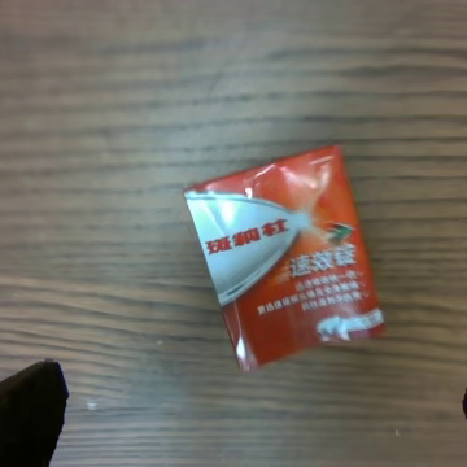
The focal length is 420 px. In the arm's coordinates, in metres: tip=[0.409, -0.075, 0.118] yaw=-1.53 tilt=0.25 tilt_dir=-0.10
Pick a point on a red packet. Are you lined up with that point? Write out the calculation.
Red packet: at (273, 213)
Where the gripper would land: (252, 272)
Gap right in the picture ≈ 0.009 m
Gap up in the picture ≈ 0.027 m
Picture right, in the arm's axes = (cos(yaw), sin(yaw)) = (cos(-1.53), sin(-1.53)) = (0.041, -0.999)
Picture up, in the arm's axes = (-sin(yaw), cos(yaw)) = (0.999, 0.041)
Move = gap right * picture right + gap up * picture up = 0.009 * (0.041, -0.999) + 0.027 * (0.999, 0.041) = (0.027, -0.008) m
Goal = tip + move = (0.409, -0.075) + (0.027, -0.008) = (0.436, -0.083) m
Length of the move = sqrt(0.027^2 + (-0.008)^2) = 0.028 m
Lined up (within 0.02 m)? 0.028 >= 0.02, so no
